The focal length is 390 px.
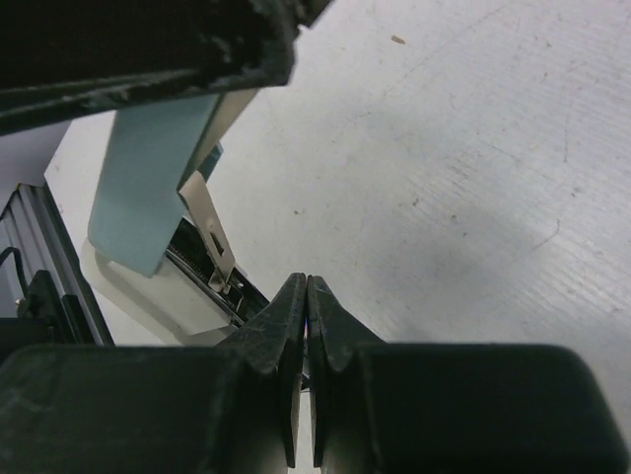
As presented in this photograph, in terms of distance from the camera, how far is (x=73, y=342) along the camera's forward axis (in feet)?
1.286

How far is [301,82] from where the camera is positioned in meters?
0.294

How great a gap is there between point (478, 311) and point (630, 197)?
0.082 m

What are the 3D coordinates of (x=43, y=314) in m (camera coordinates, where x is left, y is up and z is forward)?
(0.300, -0.088, 0.427)

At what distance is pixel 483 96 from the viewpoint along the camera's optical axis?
0.700 ft

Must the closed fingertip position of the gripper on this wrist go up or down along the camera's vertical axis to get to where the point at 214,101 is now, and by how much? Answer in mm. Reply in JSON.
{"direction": "up", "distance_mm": 44}

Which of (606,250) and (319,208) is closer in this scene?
(606,250)

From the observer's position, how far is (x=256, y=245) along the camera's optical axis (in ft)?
0.937

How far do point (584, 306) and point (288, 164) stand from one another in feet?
0.648

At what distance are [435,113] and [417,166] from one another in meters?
0.033

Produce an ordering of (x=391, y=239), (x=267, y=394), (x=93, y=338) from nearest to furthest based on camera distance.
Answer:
1. (x=267, y=394)
2. (x=391, y=239)
3. (x=93, y=338)

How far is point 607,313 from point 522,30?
0.499ft

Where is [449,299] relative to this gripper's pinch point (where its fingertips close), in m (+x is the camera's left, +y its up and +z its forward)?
(-0.074, -0.015, 0.053)

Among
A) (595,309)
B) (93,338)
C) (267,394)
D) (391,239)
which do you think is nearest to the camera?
(267,394)

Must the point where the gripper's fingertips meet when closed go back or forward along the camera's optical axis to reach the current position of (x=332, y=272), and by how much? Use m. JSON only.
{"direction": "forward", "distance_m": 0.095}

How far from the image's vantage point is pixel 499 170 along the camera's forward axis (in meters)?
0.201

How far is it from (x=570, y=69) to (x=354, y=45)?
5.43 inches

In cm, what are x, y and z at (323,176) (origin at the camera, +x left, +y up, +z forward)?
(-0.7, 4.0, 26.4)

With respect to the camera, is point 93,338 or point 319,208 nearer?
point 319,208

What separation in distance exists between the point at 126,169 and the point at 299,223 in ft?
0.612

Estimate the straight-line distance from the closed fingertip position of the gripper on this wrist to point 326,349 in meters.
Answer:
0.071

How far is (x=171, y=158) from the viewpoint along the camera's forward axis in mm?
82

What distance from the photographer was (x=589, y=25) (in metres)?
0.191

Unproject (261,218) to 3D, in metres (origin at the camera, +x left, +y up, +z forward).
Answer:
(0.038, 0.012, 0.288)

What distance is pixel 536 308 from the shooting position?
179 mm

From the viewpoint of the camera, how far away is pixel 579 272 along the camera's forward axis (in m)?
0.173

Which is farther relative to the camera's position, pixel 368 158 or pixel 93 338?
pixel 93 338
